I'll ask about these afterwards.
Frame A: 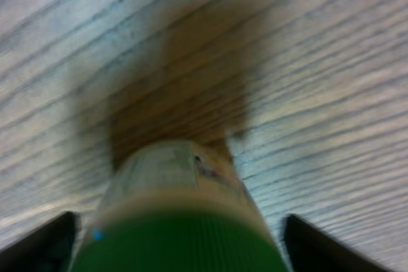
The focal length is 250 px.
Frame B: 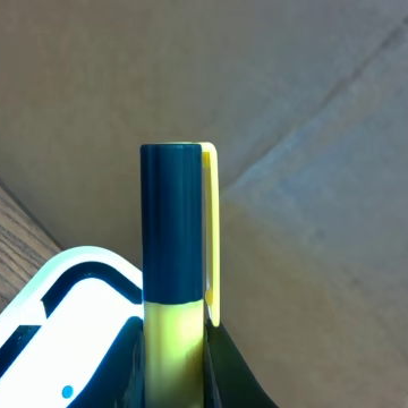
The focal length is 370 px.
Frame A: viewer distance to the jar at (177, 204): 3 inches.
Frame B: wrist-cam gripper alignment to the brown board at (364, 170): 3 inches right / 1 inch up.
